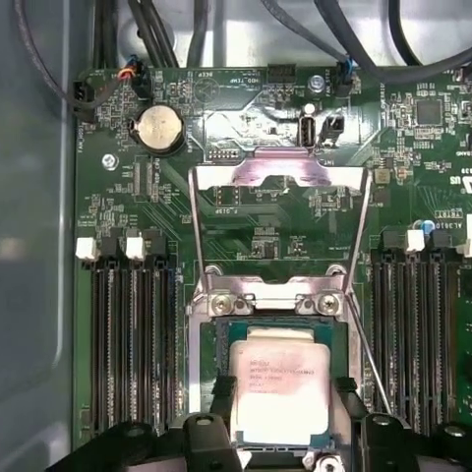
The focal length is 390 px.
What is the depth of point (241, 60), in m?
0.193
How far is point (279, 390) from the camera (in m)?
0.162
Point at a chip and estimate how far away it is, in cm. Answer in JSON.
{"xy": [427, 108], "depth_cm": 17.8}
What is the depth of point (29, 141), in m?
0.146
